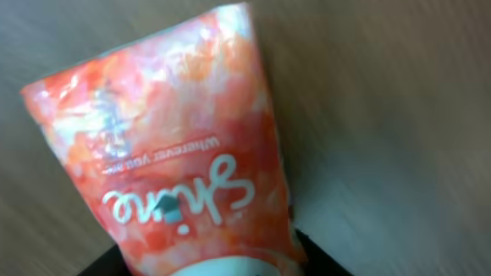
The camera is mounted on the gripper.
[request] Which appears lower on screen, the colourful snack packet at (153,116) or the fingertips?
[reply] The fingertips
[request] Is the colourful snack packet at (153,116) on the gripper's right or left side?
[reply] Left
